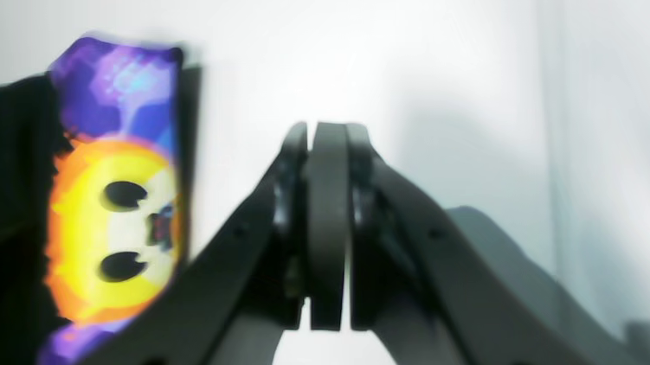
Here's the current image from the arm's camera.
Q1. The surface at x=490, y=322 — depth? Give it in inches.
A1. Its depth is about 2.6 in.

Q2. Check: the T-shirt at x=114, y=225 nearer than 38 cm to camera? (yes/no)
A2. Yes.

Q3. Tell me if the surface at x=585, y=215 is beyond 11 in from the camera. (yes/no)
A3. No.

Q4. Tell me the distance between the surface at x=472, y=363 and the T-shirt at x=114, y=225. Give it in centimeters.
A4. Around 22.6 cm.

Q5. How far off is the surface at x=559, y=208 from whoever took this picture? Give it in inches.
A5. Close to 6.4 in.

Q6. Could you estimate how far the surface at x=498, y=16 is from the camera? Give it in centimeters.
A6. It's 17.7 cm away.

